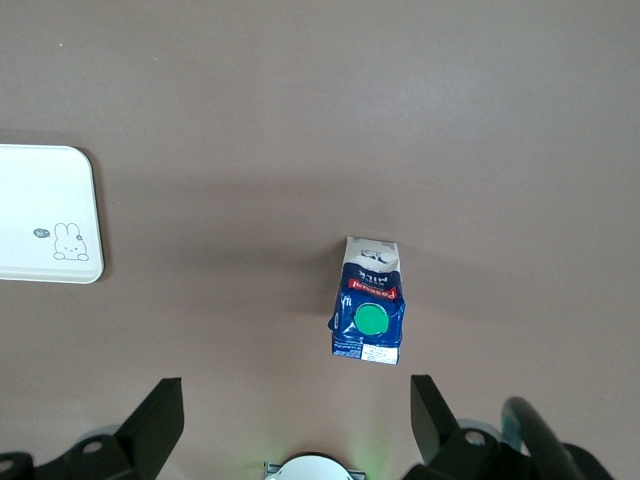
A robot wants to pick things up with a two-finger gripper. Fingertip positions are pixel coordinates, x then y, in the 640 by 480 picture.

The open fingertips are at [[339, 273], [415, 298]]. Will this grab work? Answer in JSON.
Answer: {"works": false, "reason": "slips"}

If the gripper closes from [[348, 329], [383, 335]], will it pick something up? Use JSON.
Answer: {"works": false, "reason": "too_narrow"}

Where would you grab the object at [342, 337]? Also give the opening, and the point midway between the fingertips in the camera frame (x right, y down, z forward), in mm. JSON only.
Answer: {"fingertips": [[328, 309], [409, 323]], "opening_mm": 90, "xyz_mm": [51, 82, 424]}

